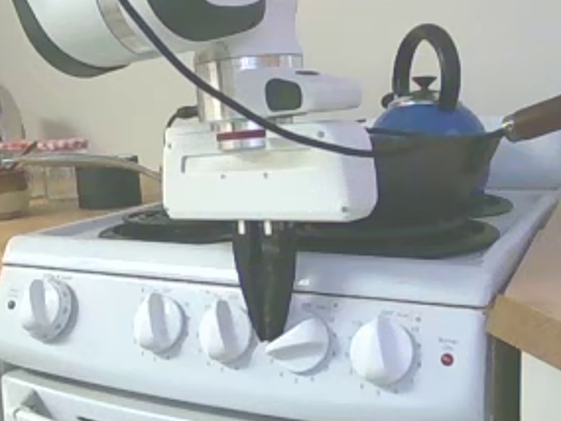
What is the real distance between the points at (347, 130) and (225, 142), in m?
0.100
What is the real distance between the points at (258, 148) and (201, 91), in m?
0.062
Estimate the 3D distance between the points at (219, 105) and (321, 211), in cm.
11.1
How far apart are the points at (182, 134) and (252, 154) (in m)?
0.078
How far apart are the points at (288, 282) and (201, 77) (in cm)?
17.5
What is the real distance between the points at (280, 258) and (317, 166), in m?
0.090
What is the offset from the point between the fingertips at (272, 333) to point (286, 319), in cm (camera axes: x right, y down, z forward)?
1.1, -1.2, -0.4
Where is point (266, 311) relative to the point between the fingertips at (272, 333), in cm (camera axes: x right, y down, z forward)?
-0.5, -2.0, -1.3
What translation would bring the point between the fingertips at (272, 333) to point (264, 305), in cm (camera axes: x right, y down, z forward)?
-0.7, -2.4, -1.3
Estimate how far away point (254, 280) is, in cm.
62.1
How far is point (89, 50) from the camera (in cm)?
55.8
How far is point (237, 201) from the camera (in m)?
0.615
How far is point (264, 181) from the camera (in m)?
0.594
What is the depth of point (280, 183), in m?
0.584
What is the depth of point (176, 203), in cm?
66.3
